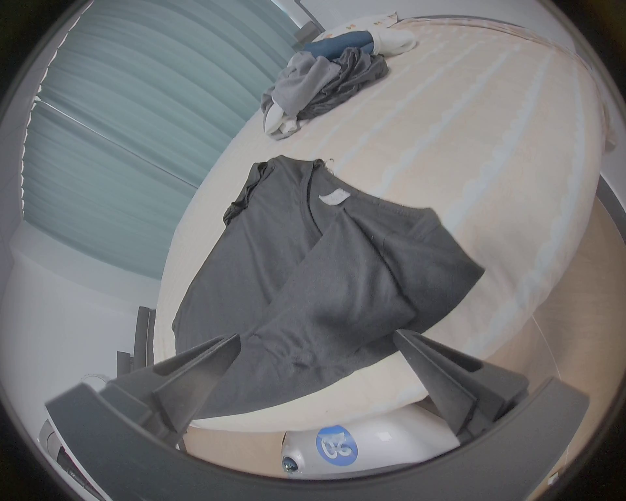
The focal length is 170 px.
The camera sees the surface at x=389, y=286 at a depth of 0.115 metres.
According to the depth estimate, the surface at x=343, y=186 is 0.189 metres from the camera.
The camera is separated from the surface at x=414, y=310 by 0.102 metres.
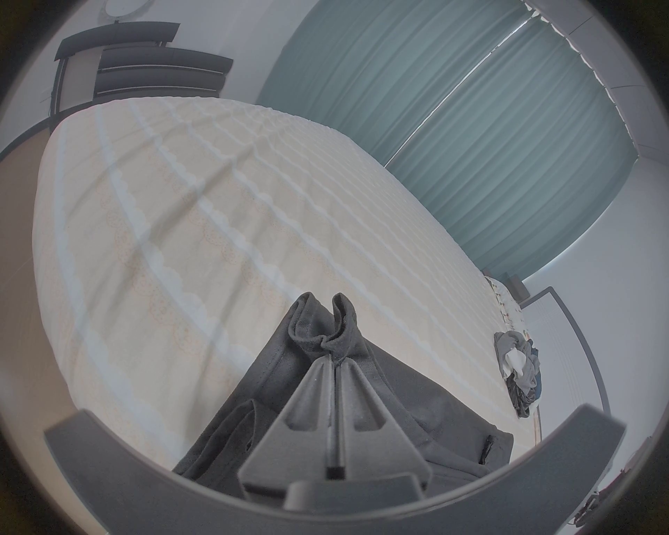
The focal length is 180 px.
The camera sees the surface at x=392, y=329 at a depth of 0.226 metres.
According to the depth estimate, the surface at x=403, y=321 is 0.249 metres from the camera.
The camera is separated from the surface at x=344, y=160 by 0.595 metres.
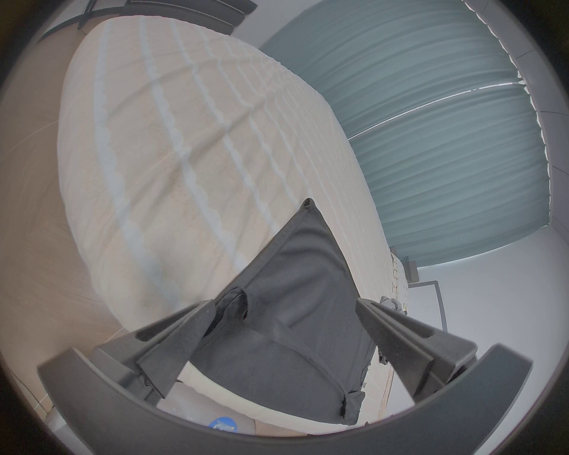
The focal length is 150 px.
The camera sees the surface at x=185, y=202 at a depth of 0.137 metres.
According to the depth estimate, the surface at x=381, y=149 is 1.245 metres from the camera.
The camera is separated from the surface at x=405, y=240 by 1.520 metres.
